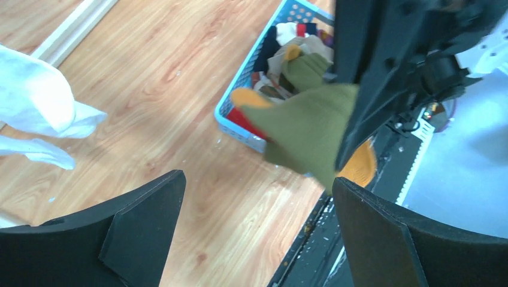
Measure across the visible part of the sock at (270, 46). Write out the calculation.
Actual size ≈ 7.8 cm
Edges: (260, 71), (277, 31)
Size in pixels = √((277 - 260)² + (71 - 31)²) = 43 px
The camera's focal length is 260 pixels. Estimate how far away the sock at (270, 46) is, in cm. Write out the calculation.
Depth = focal length · actual size / size in pixels = 260 · 7.8 / 43 = 47.2 cm
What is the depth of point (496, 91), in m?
0.645
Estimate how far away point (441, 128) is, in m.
0.578
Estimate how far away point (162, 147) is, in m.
0.447
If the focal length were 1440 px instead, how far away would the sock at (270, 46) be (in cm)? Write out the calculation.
Depth = focal length · actual size / size in pixels = 1440 · 7.8 / 43 = 261.2 cm
